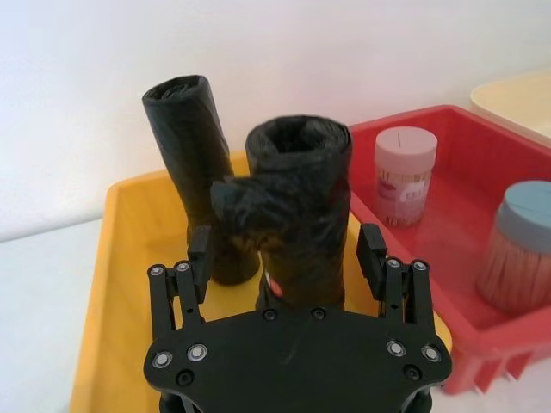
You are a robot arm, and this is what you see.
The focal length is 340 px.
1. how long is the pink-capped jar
Approx. 0.094 metres.
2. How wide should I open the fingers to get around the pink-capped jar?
Approx. 0.047 metres.
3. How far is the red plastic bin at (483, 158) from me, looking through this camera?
Approx. 0.346 metres.
